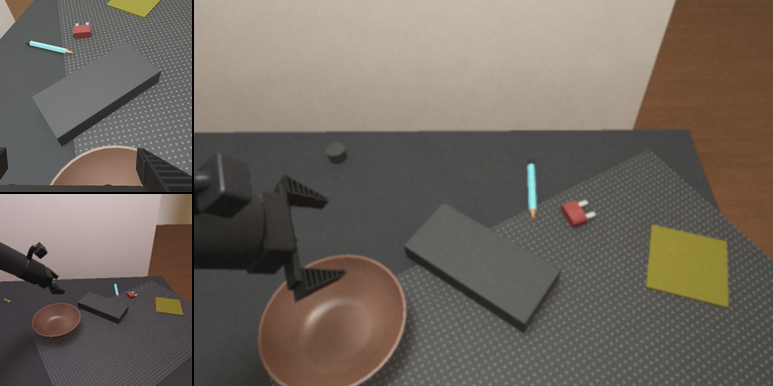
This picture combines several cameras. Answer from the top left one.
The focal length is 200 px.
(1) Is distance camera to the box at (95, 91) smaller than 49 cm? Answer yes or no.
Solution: Yes
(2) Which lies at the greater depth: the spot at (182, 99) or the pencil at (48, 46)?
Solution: The pencil at (48, 46)
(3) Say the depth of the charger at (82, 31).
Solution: 40.4 cm
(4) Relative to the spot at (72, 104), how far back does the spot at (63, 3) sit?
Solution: 20.0 cm
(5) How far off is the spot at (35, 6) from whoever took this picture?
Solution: 50.2 cm
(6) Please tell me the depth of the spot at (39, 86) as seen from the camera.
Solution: 36.0 cm
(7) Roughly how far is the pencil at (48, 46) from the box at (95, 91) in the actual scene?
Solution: 16.2 cm
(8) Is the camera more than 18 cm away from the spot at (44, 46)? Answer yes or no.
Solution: Yes
